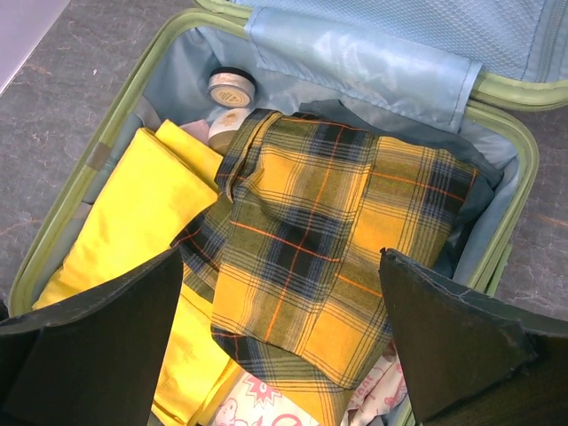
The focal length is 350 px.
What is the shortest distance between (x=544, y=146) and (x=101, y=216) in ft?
1.717

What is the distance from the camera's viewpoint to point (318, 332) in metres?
0.280

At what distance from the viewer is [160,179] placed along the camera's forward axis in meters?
0.398

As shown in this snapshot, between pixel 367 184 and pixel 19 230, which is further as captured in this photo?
pixel 19 230

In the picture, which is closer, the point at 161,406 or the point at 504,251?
the point at 504,251

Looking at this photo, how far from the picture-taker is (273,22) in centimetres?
36.2

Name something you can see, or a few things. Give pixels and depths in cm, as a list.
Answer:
- plaid shirt (310, 248): 29.3 cm

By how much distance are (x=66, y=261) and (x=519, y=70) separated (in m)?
0.502

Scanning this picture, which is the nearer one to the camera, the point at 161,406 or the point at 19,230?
the point at 161,406

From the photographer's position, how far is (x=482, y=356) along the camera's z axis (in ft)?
0.239

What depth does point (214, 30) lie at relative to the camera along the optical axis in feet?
1.344

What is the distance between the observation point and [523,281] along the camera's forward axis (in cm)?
37.4

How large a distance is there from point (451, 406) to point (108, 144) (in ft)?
1.379

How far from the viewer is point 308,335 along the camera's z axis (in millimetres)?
282

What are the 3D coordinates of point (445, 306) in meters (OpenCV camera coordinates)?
(0.042, 0.024, 0.088)

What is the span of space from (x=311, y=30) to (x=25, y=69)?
22.42 inches

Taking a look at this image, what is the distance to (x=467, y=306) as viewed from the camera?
8.4cm

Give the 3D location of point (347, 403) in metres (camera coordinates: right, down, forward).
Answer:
(0.051, 0.151, 0.275)
